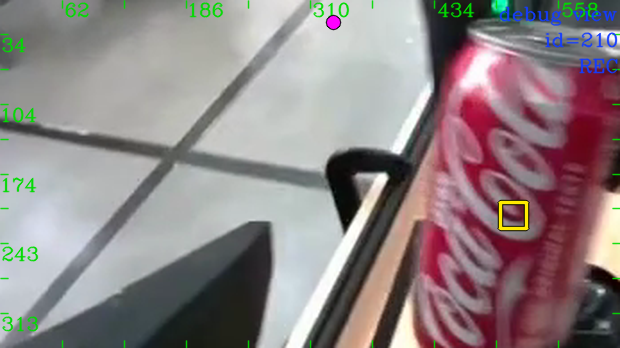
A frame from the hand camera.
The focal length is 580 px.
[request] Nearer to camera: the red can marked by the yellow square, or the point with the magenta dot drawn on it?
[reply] The red can marked by the yellow square.
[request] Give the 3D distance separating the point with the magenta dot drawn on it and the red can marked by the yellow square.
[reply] Approximately 2.70 metres.
